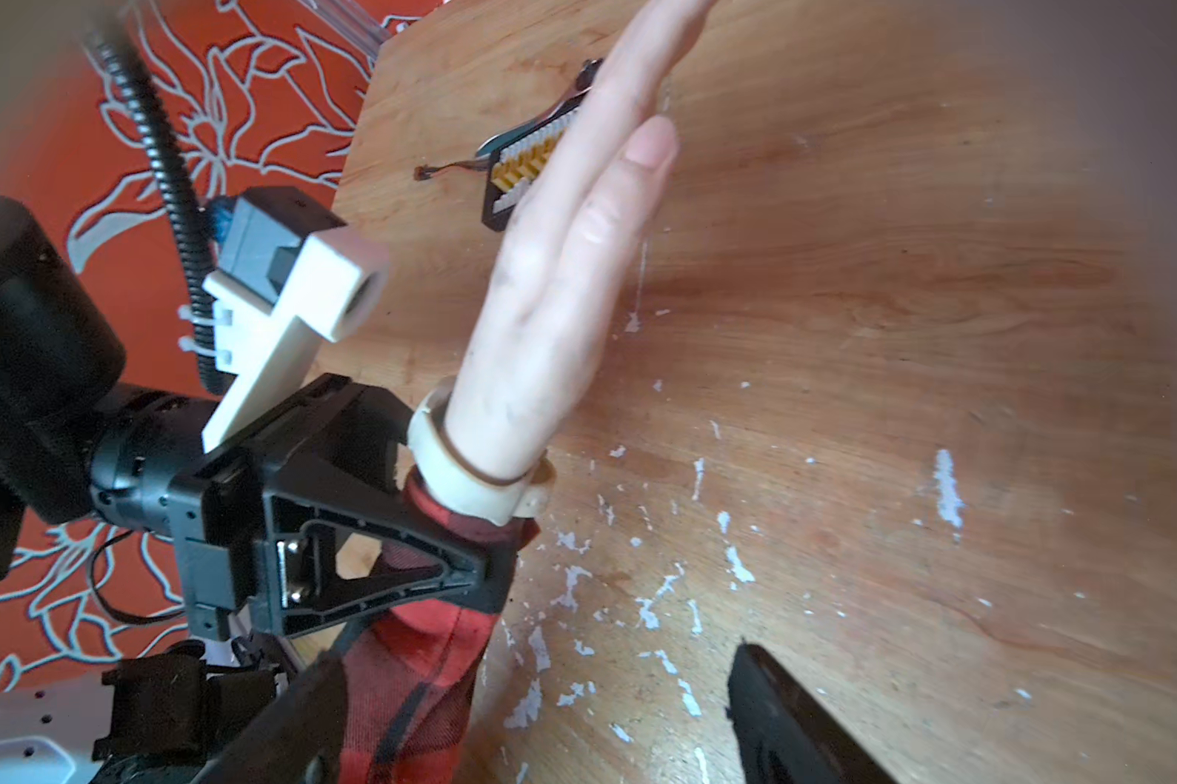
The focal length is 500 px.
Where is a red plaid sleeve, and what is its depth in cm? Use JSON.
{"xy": [414, 654], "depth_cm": 19.8}
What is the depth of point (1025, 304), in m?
0.196
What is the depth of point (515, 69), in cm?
48.0
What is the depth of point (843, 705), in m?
0.204
